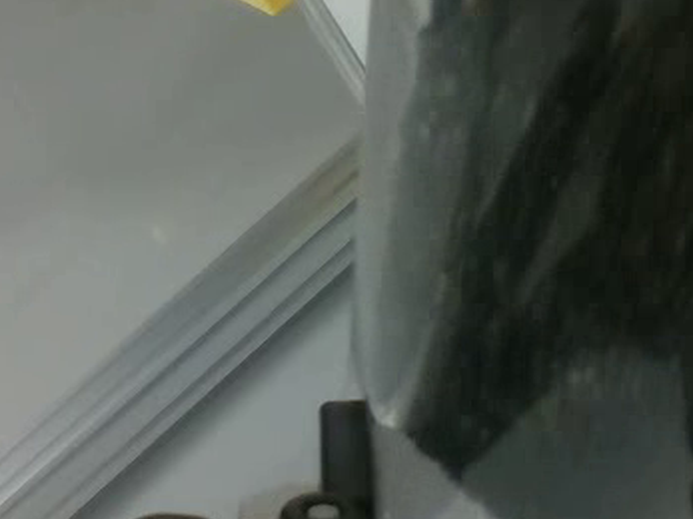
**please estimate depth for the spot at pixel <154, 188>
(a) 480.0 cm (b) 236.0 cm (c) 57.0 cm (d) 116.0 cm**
d

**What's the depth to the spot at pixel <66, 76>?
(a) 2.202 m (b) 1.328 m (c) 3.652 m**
b

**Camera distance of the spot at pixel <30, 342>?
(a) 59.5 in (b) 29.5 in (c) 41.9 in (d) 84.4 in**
c

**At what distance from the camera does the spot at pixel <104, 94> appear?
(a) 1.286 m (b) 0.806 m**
a

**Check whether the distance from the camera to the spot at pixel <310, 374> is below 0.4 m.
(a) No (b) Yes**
a

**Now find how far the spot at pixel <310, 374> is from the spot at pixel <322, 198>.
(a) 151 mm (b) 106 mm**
a

